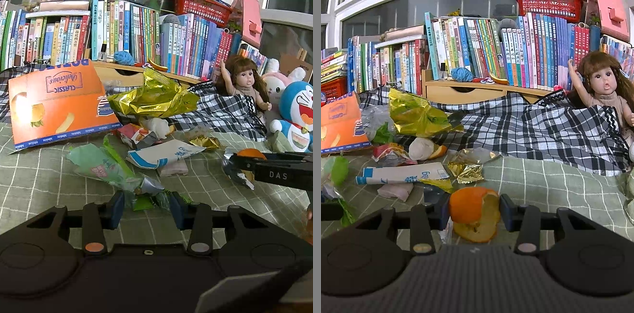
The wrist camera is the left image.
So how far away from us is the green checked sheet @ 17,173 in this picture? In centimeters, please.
Estimated at 16 cm.
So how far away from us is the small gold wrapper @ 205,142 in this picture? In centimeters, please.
Estimated at 29 cm.
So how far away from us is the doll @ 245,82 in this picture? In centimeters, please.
Estimated at 48 cm.
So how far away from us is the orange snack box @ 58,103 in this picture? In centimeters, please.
Estimated at 18 cm.
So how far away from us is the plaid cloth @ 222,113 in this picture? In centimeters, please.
Estimated at 50 cm.
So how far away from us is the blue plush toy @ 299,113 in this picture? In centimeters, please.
Estimated at 37 cm.
